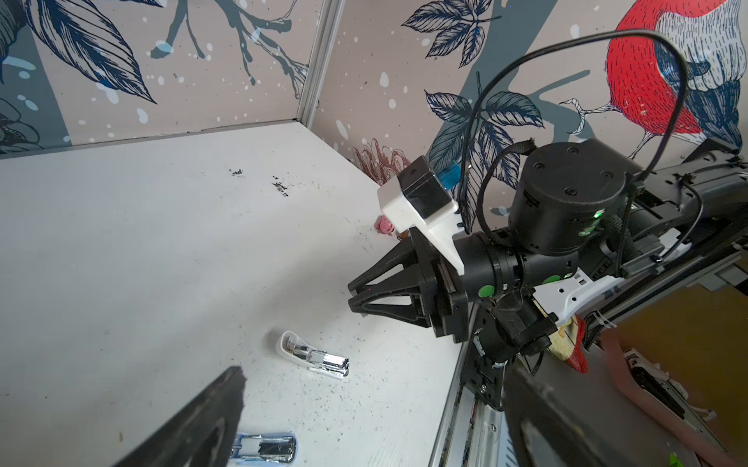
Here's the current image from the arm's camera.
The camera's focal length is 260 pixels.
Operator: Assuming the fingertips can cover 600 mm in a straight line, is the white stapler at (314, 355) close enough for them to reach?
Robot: yes
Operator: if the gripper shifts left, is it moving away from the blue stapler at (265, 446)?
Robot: no
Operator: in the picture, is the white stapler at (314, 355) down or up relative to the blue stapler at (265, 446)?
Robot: up
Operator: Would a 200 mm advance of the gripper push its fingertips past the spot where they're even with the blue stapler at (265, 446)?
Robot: yes
